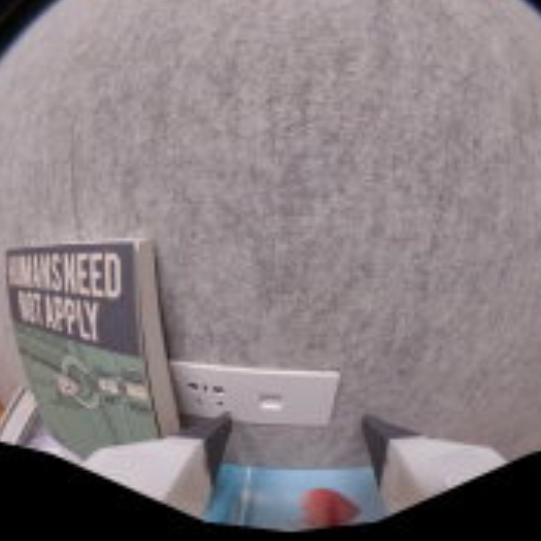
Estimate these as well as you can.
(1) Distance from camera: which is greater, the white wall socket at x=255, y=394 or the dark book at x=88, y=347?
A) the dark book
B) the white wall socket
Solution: B
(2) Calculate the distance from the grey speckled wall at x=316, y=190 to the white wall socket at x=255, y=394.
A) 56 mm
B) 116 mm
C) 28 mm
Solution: B
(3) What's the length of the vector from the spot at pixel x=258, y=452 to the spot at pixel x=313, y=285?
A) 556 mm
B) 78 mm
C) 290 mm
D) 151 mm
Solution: D
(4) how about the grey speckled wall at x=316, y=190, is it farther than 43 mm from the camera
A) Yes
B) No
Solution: A
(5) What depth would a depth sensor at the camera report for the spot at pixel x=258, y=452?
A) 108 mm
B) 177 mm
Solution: B
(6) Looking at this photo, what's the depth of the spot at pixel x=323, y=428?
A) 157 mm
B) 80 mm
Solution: A
